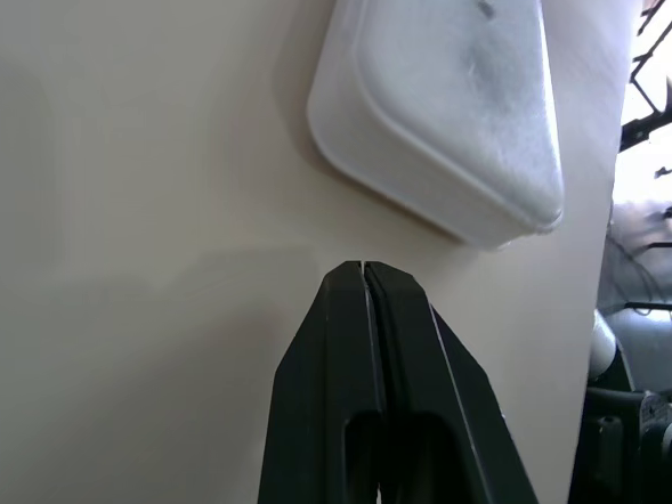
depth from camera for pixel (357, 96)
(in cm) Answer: 10.6 cm.
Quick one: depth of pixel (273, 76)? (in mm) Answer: 125 mm.
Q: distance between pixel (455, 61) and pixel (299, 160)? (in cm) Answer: 5.3 cm.
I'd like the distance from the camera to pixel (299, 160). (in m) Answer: 0.122 m.
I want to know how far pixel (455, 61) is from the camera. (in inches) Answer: 5.0 in.
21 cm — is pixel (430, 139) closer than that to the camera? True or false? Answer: True.
